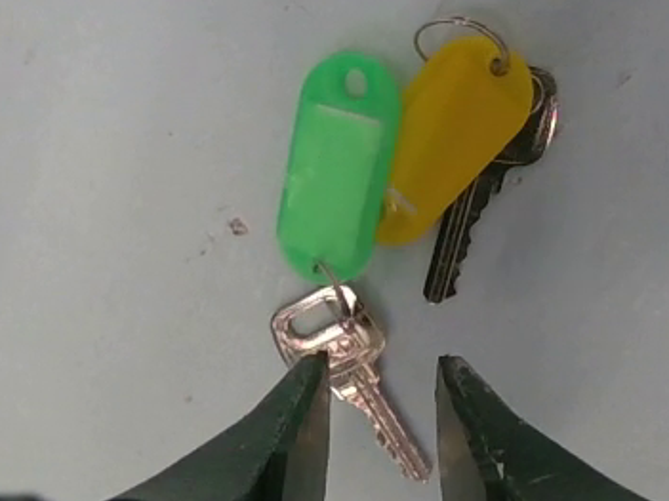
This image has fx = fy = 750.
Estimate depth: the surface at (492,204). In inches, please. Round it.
6 in
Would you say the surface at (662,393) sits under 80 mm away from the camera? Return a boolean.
false
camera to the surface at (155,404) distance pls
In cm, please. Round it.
19 cm
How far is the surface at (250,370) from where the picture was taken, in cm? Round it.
19 cm
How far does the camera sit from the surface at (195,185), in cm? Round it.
18 cm
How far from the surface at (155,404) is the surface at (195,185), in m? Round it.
0.06 m
